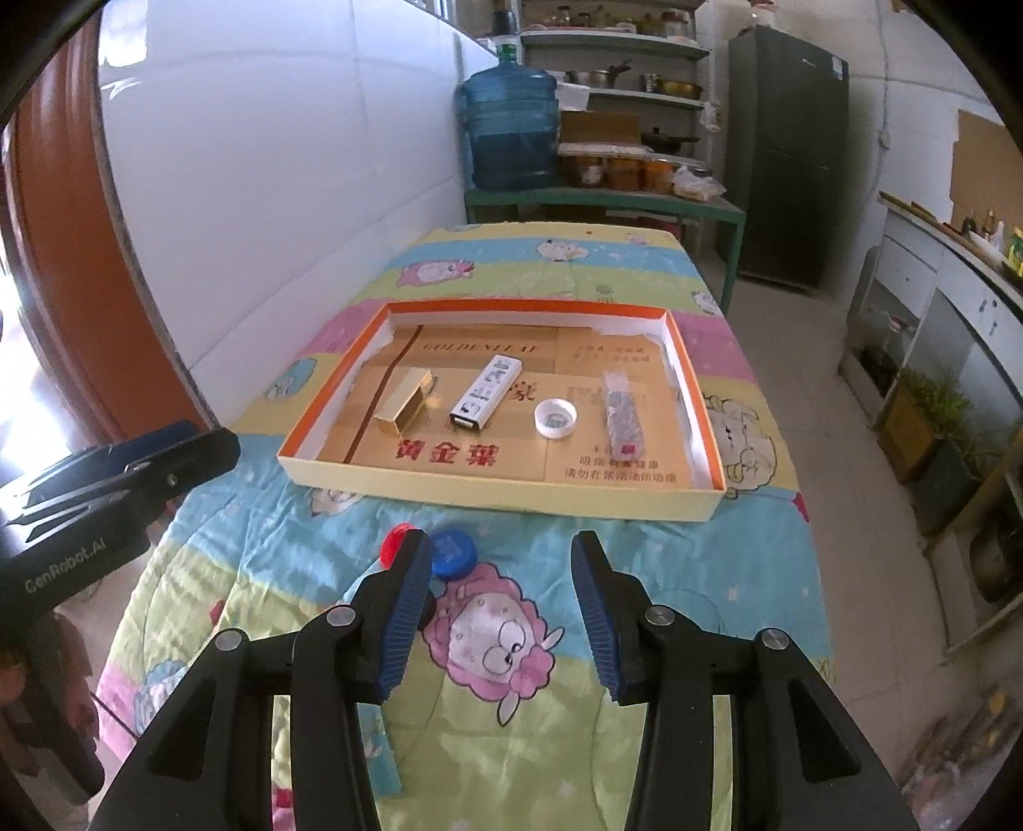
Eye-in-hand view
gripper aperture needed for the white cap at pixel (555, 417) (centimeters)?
3.1 cm
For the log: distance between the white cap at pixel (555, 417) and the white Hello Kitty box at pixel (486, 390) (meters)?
0.057 m
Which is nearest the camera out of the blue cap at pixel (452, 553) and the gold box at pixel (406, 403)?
the blue cap
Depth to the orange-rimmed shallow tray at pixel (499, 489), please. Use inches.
9.0 in
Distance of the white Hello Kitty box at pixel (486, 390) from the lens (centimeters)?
30.6 cm
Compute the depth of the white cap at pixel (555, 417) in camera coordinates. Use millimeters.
295 mm
